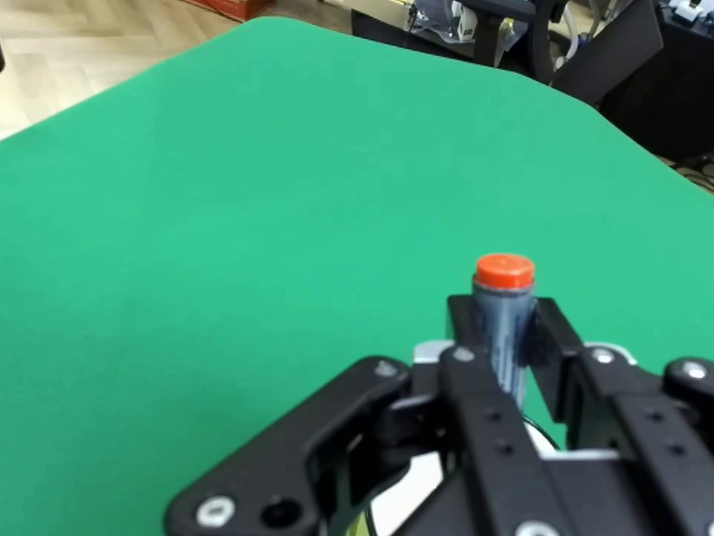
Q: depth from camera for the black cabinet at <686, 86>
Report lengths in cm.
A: It's roughly 205.2 cm from the lens.
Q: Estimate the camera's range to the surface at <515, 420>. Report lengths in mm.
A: The depth is 93 mm.
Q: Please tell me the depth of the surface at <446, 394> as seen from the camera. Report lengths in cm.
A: Around 11.0 cm.
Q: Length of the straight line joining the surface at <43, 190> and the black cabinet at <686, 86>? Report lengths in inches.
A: It comes to 92.0 in.
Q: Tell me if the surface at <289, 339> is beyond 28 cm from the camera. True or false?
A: true
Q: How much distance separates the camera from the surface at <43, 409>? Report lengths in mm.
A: Looks like 296 mm.
